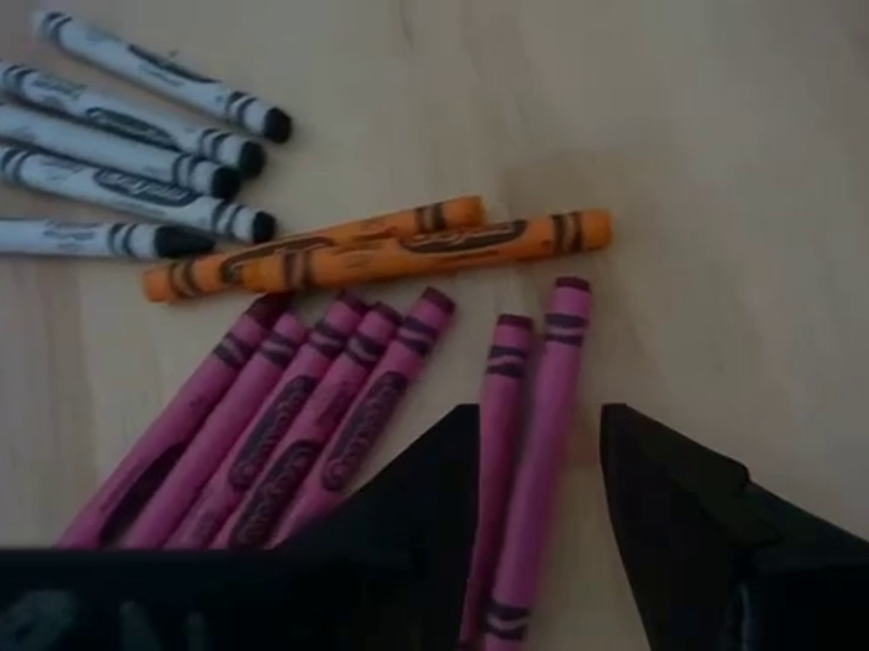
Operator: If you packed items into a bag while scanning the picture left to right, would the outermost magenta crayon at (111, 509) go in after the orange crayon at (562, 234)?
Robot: no
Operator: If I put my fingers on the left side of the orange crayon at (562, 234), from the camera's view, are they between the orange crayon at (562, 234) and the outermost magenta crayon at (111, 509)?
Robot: yes
